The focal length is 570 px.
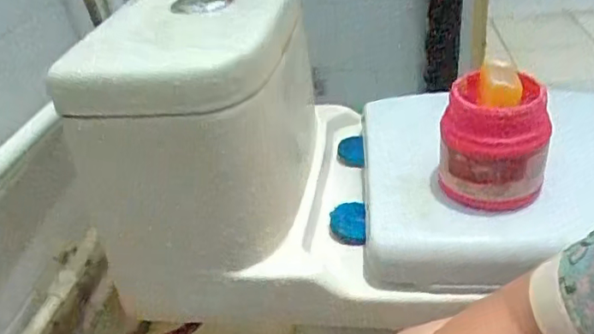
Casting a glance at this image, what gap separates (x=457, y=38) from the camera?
1144 mm

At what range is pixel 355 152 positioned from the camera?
30.05 inches

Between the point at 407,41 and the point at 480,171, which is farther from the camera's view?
the point at 407,41

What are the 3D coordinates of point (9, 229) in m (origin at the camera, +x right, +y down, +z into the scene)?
(-0.343, 0.074, 0.677)

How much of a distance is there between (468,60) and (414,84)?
14.6cm

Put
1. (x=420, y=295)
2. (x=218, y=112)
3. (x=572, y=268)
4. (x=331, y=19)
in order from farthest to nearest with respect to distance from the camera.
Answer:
(x=331, y=19) > (x=420, y=295) > (x=218, y=112) > (x=572, y=268)

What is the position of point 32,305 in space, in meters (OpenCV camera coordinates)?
(-0.349, 0.183, 0.748)

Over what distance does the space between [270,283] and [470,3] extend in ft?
2.80

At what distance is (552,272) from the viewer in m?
0.34

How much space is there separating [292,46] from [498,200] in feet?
0.87

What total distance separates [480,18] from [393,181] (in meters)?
0.76

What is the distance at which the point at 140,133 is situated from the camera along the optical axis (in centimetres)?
49.4

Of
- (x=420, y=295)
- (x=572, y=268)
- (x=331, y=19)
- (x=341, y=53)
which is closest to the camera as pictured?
(x=572, y=268)

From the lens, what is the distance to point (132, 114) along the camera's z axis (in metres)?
0.47

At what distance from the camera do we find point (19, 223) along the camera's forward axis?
0.67 m

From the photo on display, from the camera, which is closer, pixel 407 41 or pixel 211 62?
pixel 211 62

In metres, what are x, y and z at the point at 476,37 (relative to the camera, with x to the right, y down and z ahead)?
(0.391, -0.283, 1.234)

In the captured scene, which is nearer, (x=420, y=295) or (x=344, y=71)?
(x=420, y=295)

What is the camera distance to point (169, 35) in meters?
0.64

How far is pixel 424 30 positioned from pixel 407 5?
0.523ft

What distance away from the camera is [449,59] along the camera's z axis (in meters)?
1.16

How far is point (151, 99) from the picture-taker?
46.2cm

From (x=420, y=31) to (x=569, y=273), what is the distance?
83.1 cm
